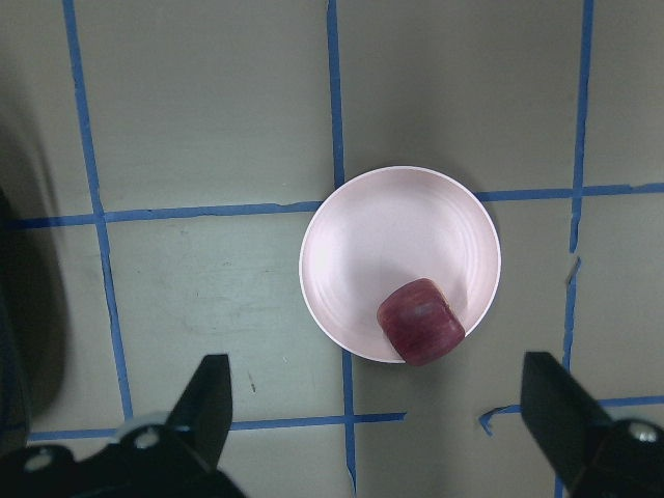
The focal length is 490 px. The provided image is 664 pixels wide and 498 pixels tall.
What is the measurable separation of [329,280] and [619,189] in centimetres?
30.7

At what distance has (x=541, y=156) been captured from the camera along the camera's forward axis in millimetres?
478

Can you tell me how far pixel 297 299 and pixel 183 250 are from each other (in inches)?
4.90

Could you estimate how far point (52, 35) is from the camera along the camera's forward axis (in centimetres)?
44.0

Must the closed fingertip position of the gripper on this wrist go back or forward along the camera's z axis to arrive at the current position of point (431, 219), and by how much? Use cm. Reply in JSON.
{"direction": "forward", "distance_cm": 32.4}

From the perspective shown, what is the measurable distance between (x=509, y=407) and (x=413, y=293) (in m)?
0.20

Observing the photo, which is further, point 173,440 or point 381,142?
point 381,142

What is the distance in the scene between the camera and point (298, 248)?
0.49 metres

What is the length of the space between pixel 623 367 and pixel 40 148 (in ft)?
2.10

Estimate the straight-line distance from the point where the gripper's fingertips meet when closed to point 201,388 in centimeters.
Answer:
6.0

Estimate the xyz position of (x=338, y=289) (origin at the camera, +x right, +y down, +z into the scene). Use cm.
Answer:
(-0.2, 4.3, 49.4)

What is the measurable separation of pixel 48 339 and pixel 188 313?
0.15 m

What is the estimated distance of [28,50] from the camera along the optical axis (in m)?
0.44

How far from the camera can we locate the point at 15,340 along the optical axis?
453 mm

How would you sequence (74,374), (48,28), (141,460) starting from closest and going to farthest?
(141,460) < (48,28) < (74,374)

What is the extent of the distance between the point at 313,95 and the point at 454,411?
1.197 ft

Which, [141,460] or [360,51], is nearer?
[141,460]

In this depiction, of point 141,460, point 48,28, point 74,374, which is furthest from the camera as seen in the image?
point 74,374

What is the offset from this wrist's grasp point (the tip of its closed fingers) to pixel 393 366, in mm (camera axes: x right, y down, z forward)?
(46, 89, 361)

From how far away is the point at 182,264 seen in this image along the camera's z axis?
19.24 inches

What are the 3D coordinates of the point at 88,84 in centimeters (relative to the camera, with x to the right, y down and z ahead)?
(-23.4, -15.2, 45.0)

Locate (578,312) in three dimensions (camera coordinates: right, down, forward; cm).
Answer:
(25.2, 6.9, 51.4)

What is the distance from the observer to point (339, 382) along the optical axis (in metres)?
0.52

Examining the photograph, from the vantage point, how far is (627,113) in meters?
0.47

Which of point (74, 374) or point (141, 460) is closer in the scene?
point (141, 460)

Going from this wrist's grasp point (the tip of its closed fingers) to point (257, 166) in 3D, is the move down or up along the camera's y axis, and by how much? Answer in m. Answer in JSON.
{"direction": "up", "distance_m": 0.117}

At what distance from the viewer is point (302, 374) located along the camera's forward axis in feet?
1.70
